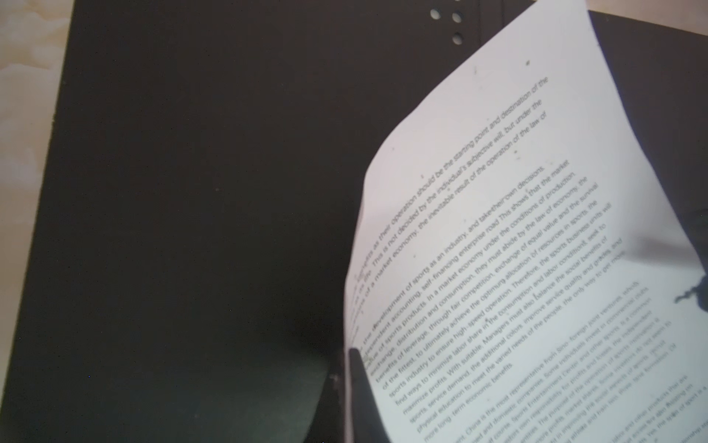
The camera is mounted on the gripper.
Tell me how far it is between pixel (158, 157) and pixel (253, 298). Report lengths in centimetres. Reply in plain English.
Measured in 3D, the distance from pixel (158, 157) to pixel (253, 298) is 8.4 centimetres.
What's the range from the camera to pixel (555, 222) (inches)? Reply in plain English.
The distance from the camera to pixel (555, 222) is 5.4 inches.
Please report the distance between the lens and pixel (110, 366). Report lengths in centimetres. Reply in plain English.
Pixel (110, 366) has a depth from the camera of 11.4 centimetres.
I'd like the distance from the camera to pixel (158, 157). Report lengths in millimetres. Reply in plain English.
Pixel (158, 157) has a depth from the camera of 128 millimetres.
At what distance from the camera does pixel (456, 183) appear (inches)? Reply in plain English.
The camera is separated from pixel (456, 183) by 5.5 inches.
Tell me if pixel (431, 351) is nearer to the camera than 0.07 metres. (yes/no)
no
